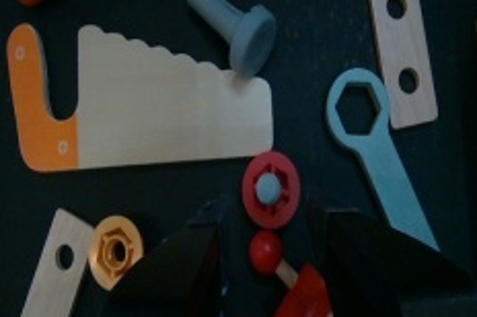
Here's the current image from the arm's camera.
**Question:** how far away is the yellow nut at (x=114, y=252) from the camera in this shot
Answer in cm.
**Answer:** 19.5 cm.

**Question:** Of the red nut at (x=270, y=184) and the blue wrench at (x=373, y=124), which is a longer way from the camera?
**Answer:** The blue wrench.

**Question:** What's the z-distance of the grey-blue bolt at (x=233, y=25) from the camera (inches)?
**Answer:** 7.1 in.

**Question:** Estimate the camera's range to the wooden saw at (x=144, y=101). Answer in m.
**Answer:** 0.200 m.

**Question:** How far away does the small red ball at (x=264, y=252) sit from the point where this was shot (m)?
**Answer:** 0.180 m.

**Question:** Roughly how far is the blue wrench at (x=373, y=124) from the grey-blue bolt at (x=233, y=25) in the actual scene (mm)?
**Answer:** 93 mm.

